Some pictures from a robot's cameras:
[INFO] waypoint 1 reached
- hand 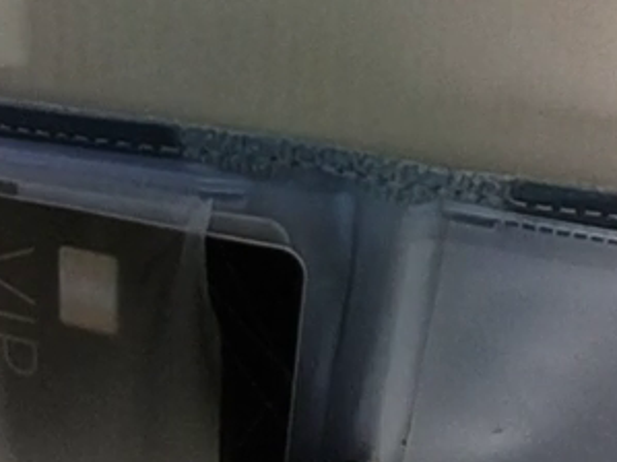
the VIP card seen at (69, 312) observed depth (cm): 8.9
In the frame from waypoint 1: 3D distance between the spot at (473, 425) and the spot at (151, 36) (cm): 6.6
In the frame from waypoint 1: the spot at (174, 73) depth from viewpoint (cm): 9.2
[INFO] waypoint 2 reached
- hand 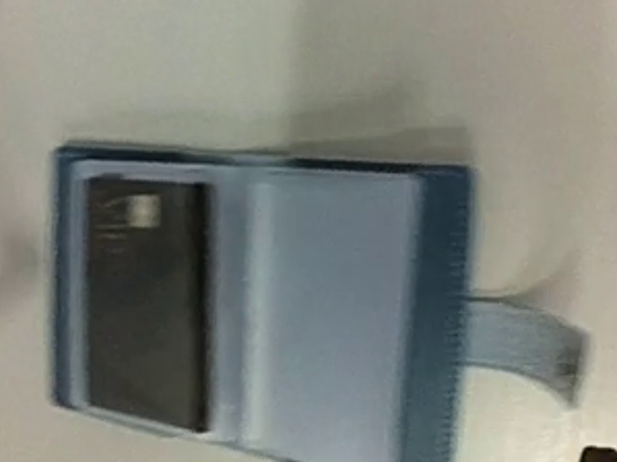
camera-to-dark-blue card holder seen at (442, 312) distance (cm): 21.1
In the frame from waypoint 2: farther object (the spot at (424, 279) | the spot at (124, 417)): spot at (124, 417)
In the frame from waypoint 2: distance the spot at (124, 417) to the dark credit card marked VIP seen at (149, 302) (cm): 4.6
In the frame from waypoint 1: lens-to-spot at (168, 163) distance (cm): 8.4
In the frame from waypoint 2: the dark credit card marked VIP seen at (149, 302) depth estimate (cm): 23.8
